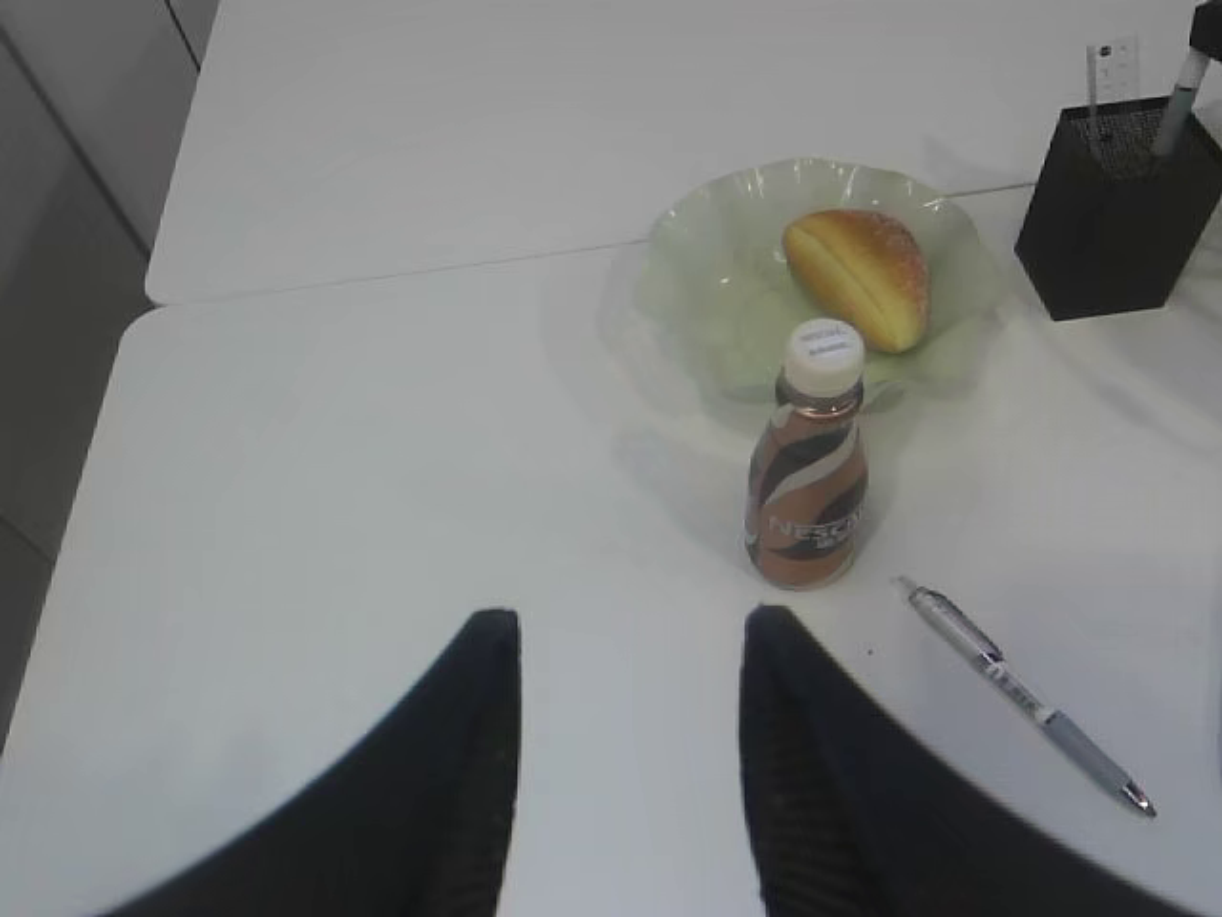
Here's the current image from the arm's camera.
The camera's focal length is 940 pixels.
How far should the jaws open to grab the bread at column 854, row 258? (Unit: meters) 0.067 m
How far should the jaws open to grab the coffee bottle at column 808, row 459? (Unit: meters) 0.049 m
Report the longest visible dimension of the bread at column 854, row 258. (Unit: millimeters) 103 mm
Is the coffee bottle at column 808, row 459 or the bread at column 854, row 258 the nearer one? the coffee bottle
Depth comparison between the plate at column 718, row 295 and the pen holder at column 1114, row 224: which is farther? the plate
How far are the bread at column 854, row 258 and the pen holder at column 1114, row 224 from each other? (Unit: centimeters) 14.2 cm
